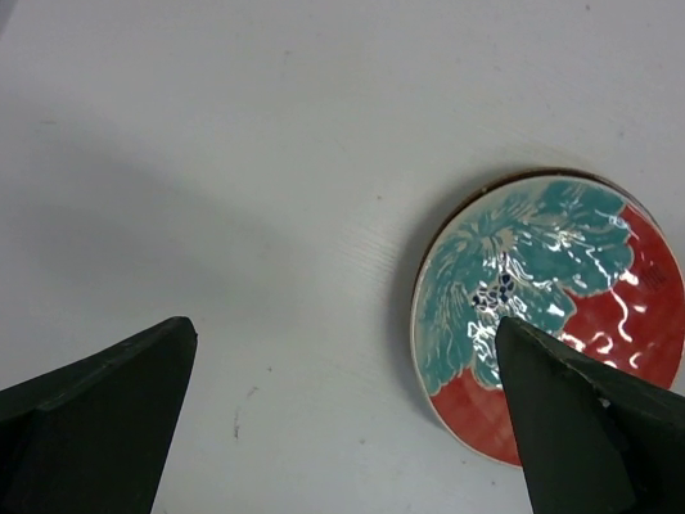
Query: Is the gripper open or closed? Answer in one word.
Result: Open
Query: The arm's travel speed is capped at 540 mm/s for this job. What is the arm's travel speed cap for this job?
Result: 540 mm/s
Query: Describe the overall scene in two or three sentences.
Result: A round, glossy dish decorated with a teal flower pattern on a red background sits on a pale, slightly marked surface. Two dark gripper fingers reach in from the bottom of the view, the right one overlapping the dish. The rest of the surface is mostly empty, with a soft shadow on the left.
Query: Depth to the surface at 553,94, please. Measure in cm. A rough figure will do. Return JSON.
Result: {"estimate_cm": 39}
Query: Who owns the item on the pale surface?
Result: Can't tell from the photo.
